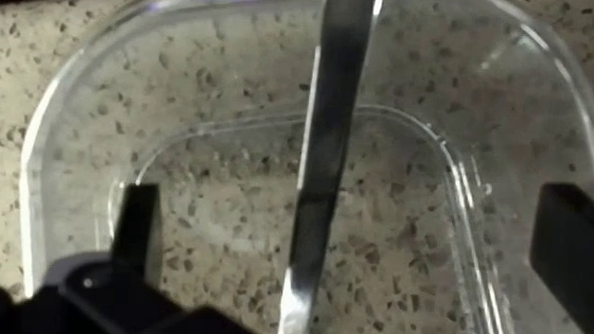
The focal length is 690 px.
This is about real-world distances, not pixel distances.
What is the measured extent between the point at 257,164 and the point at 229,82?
0.089 ft

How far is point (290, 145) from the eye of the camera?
0.212m

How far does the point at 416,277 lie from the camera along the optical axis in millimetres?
209

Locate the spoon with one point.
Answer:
(329, 116)

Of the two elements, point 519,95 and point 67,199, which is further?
point 519,95

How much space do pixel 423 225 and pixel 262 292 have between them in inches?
2.05

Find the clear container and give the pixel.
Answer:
[30, 183]

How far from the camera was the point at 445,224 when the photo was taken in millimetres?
213

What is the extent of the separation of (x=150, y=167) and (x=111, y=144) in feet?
0.046

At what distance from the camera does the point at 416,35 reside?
0.219 meters

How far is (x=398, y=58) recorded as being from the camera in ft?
0.723

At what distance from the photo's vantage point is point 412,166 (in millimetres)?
216

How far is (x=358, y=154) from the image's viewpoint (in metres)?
0.214

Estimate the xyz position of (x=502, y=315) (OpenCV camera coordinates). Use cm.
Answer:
(5.9, 4.3, 21.0)

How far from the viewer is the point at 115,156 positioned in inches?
8.06

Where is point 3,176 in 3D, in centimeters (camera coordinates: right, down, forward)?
(-8.7, 0.3, 19.9)

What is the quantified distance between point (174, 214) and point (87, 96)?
45 millimetres

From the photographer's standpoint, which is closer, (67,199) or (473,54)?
(67,199)
